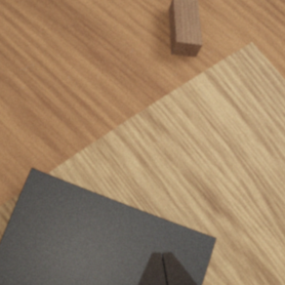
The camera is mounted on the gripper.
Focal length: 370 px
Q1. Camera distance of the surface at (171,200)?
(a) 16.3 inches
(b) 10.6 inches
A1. b

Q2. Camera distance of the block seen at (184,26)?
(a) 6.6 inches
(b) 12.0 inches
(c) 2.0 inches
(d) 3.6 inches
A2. b

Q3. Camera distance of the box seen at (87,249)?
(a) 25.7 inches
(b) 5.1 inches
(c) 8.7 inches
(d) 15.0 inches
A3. c

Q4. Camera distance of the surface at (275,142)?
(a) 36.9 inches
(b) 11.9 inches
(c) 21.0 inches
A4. b

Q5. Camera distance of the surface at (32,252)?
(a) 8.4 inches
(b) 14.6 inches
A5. a

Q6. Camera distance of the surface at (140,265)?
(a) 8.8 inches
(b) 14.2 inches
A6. a

